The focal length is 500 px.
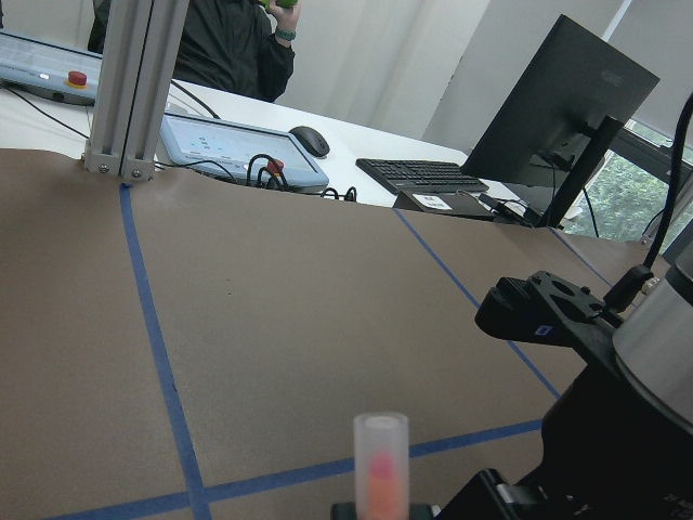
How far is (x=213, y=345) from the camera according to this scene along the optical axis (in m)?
0.40

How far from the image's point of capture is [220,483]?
0.31m

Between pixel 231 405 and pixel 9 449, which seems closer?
pixel 9 449

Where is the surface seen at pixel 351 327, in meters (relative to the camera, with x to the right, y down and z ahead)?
(0.005, 0.064, 0.493)

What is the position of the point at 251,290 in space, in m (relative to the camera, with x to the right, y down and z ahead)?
(-0.090, 0.027, 0.477)

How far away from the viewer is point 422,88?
7.823 ft

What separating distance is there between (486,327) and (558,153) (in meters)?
0.95

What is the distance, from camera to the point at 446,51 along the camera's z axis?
2.29 metres

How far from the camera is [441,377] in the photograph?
483 millimetres

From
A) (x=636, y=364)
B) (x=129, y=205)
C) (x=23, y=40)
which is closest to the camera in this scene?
(x=636, y=364)

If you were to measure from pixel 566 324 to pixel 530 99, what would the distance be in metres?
0.78

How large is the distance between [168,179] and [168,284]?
0.19 m

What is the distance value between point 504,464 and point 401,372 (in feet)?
0.38

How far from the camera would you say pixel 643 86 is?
1.14 metres

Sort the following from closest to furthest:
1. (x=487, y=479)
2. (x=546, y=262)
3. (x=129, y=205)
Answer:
(x=487, y=479), (x=129, y=205), (x=546, y=262)

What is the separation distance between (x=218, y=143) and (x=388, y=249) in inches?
17.12

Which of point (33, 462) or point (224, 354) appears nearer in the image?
point (33, 462)

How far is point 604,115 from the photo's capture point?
1120mm

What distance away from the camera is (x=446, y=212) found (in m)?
0.97

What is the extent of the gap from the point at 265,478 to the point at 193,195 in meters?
0.35

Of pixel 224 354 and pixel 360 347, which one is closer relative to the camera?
pixel 224 354

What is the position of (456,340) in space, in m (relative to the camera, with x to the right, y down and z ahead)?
(0.120, 0.086, 0.547)

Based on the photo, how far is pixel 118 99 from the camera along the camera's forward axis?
1.619ft
